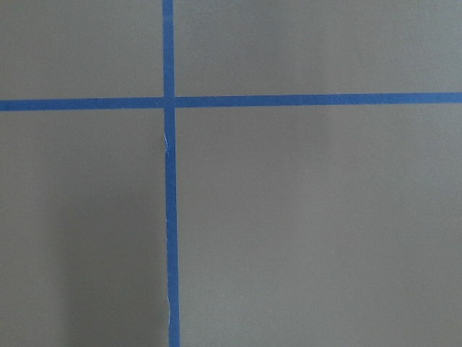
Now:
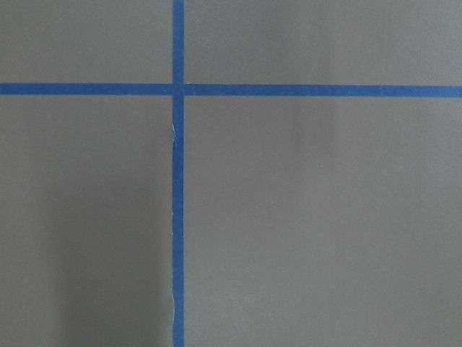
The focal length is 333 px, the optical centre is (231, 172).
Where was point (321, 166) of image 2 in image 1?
[307, 172]
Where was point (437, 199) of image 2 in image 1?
[418, 201]
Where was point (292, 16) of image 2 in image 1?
[275, 31]
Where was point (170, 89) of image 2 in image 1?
[162, 102]
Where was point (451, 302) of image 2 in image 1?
[436, 299]
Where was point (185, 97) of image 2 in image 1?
[176, 109]
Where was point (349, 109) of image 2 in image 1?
[331, 117]
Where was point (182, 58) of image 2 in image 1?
[173, 72]
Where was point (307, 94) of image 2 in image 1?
[292, 104]
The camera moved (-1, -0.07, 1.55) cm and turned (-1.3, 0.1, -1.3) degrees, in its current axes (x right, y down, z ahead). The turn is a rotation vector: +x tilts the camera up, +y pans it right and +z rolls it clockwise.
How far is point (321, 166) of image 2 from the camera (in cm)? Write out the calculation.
Match in image 1: (307, 172)
Lens distortion: small
Corrected for the turn = (307, 172) rotated by (1.3, -0.1, 1.3) degrees = (306, 166)
Shift in x = 306 - 321 = -15 px
Pixels from centre = 306 - 231 = 75 px
Depth = (focal length · move right - pixels from centre · move ahead) / shift = (333 · (-1) - 75 · 1.55) / (-15) = (-333 - 116.25) / (-15) = -449.25 / (-15) = 29.9 cm
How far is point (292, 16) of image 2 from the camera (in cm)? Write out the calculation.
Match in image 1: (275, 31)
Lens distortion: small
Corrected for the turn = (275, 31) rotated by (1.3, -0.1, 1.3) degrees = (278, 23)
Shift in x = 278 - 292 = -14 px
Pixels from centre = 278 - 231 = 47 px
Depth = (focal length · move right - pixels from centre · move ahead) / shift = (333 · (-1) - 47 · 1.55) / (-14) = (-333 - 72.85) / (-14) = -405.85 / (-14) = 29.0 cm
